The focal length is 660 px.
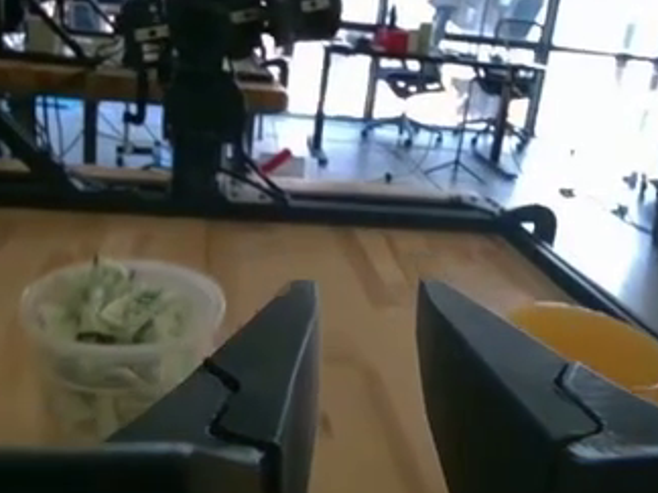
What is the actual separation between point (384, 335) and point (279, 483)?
1.558 ft

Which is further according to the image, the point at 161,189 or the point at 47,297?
the point at 161,189

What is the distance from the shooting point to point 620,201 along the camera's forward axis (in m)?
4.123

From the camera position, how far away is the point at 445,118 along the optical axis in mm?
4687

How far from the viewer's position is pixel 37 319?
325 mm

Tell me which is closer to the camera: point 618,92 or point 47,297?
point 47,297

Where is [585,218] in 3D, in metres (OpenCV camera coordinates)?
(1.532, -0.173, 3.974)

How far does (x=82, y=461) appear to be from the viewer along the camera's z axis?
0.118ft

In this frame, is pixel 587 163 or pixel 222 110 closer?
pixel 222 110

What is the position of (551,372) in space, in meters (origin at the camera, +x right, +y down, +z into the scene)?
(0.025, 0.014, 0.076)

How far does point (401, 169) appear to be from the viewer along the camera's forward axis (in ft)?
13.482

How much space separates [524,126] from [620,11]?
1.022 meters

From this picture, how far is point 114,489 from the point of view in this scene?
1.38 inches

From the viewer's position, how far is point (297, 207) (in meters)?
0.758

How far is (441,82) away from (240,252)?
416.2 cm

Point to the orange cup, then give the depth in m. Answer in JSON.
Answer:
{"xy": [589, 345], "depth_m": 0.360}

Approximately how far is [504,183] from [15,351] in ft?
13.224

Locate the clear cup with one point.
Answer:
(120,356)

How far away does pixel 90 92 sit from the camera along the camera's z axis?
1659 mm
